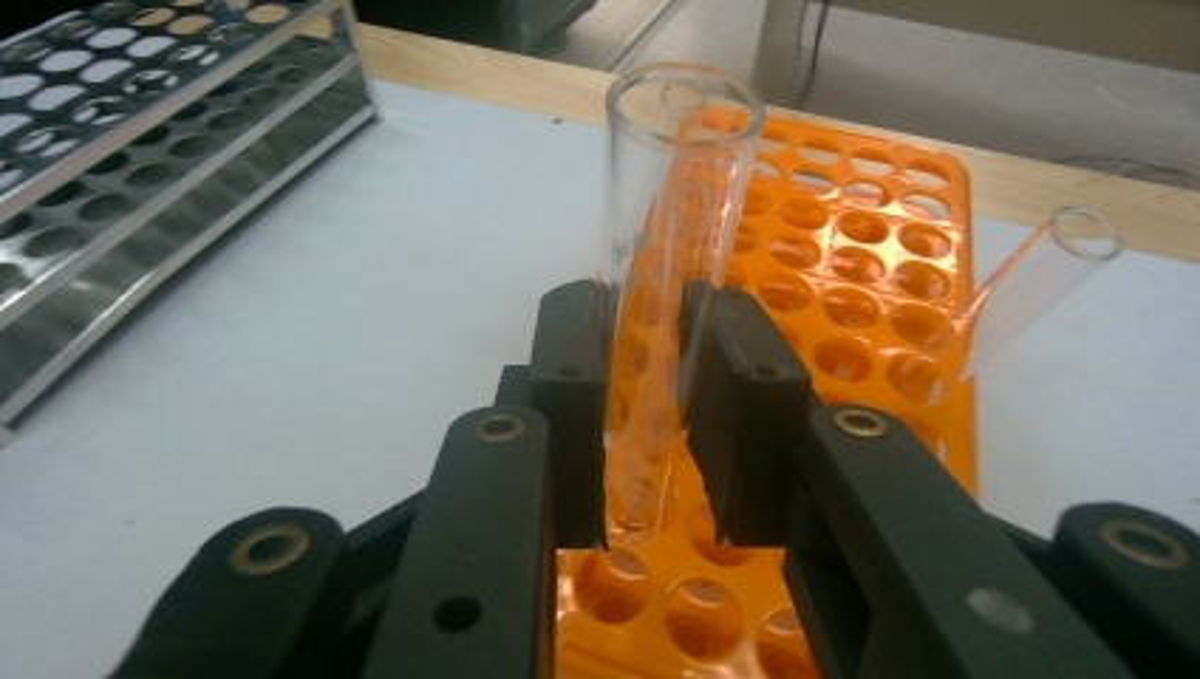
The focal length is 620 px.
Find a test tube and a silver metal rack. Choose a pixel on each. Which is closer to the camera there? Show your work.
Test tube: at (1074, 244), depth: about 13.0 cm
Silver metal rack: at (182, 100), depth: about 25.1 cm
Depths: 13.0 < 25.1
Closer: test tube
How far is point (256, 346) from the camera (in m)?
0.257
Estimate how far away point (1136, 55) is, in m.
1.094
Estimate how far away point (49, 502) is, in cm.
21.3
